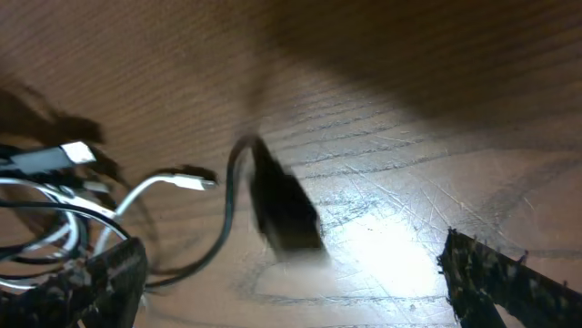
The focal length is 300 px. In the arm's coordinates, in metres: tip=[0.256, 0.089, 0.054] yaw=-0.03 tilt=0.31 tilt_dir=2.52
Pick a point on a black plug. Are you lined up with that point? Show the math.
Black plug: pixel (287, 218)
Going straight down, the gripper lands at: (320, 197)
Offset right in the picture: about -0.019 m
Offset up in the picture: about -0.015 m
Picture right, in the arm's axes = (cos(yaw), sin(yaw)) = (cos(-0.03), sin(-0.03)) = (1.000, -0.030)
Picture up, in the arm's axes = (-sin(yaw), cos(yaw)) = (0.030, 1.000)
Move = offset right * picture right + offset up * picture up = -0.019 * (1.000, -0.030) + (-0.015) * (0.030, 1.000) = (-0.019, -0.014) m
Target = tip + move = (0.256, 0.089) + (-0.019, -0.014) = (0.237, 0.075) m
Length of the move = sqrt((-0.019)^2 + (-0.014)^2) = 0.024 m
Lined up (within 0.02 m)? 0.024 >= 0.02, so no
